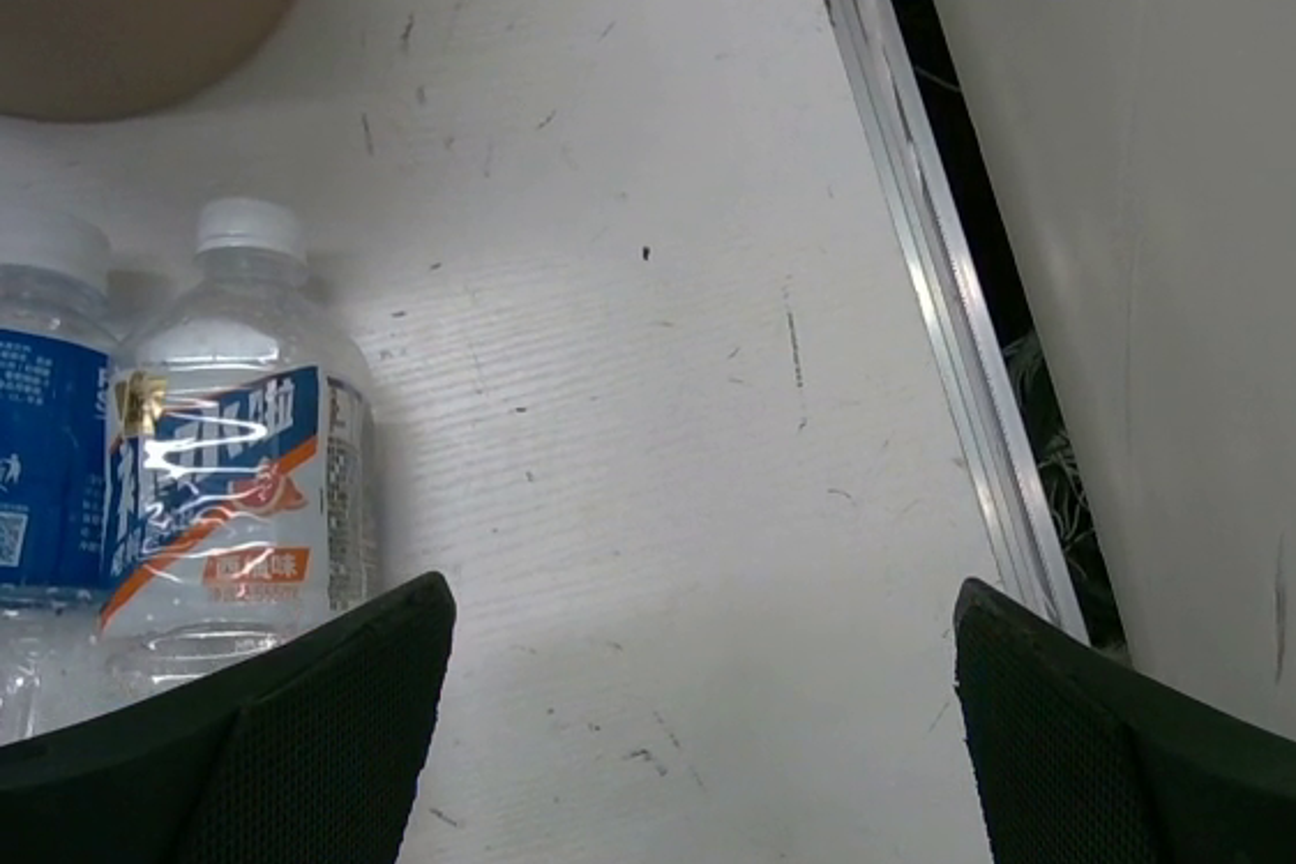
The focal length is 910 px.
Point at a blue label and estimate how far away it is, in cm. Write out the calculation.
Location: (54, 383)
Opposite edges: (53, 339), (53, 586)
Size in pixels = 586 − 339 = 247 px
Real size ≈ 6.8 cm
Depth = focal length × real size / size in pixels = 910 × 6.8 / 247 = 25.1 cm
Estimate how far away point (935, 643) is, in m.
0.332
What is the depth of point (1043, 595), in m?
0.355
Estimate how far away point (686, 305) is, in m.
0.335
